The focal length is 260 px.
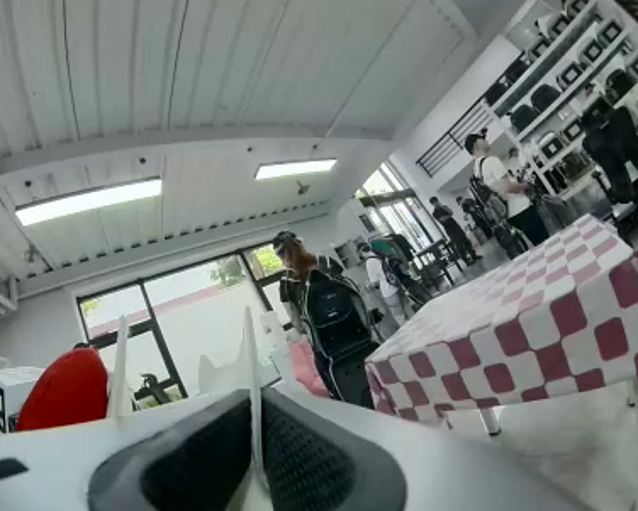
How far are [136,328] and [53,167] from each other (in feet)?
7.318

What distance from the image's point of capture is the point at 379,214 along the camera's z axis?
5981mm

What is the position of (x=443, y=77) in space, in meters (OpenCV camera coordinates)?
(1.795, -2.370, 3.082)

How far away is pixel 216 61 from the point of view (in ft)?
4.918

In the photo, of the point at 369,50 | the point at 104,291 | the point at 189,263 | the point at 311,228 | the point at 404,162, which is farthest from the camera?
the point at 404,162

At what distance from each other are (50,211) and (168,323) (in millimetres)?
2110

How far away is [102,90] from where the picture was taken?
110.7 cm

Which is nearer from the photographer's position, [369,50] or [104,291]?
[369,50]

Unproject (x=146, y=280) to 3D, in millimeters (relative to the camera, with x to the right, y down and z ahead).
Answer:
(-2302, 345, 2938)

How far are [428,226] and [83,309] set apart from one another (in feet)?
24.133

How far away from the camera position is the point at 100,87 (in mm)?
1083

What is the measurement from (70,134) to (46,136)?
17.2 centimetres

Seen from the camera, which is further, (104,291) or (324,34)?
(104,291)

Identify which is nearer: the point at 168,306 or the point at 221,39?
the point at 221,39

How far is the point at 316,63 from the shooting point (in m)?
2.050

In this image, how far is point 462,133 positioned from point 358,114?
514.6 centimetres

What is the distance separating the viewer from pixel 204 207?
9.724 feet

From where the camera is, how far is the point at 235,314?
11.298 ft

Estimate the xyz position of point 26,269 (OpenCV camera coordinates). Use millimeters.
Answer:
(-3146, 132, 1667)

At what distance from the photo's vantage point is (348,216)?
543.2 cm

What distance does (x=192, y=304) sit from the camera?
10.413 ft

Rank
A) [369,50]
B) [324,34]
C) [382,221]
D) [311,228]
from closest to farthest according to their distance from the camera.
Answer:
1. [324,34]
2. [369,50]
3. [311,228]
4. [382,221]

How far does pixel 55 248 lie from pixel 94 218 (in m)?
0.629
